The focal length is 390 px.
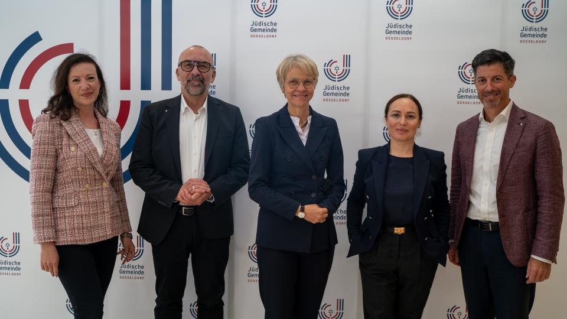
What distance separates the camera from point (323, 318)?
3332 millimetres

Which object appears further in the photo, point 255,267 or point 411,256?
point 255,267

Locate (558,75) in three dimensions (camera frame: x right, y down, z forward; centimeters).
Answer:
(225, -69, 319)

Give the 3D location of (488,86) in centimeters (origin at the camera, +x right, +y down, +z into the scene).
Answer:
(122, -43, 232)

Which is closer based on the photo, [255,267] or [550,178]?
[550,178]

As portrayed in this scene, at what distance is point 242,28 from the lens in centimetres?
323

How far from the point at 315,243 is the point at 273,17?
75.5 inches

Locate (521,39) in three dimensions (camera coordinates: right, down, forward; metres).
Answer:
(1.95, -0.98, 3.19)

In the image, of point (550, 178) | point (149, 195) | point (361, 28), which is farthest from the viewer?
point (361, 28)

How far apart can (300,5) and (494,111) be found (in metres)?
1.72

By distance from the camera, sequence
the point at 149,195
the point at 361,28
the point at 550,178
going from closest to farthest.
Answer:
the point at 550,178 → the point at 149,195 → the point at 361,28

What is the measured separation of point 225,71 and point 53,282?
2.36 metres

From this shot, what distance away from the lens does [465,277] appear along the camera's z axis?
241 cm

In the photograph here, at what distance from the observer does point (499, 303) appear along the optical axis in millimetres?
2254

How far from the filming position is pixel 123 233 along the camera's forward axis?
2.62 metres

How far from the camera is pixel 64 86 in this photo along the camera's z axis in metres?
2.36

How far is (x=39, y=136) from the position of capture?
2223 millimetres

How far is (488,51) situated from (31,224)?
12.2ft

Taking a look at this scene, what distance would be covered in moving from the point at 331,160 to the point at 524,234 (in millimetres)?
1159

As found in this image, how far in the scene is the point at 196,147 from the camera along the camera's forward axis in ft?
8.90

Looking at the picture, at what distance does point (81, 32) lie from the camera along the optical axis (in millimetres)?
3277

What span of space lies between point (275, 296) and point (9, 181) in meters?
2.60

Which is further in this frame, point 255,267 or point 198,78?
point 255,267
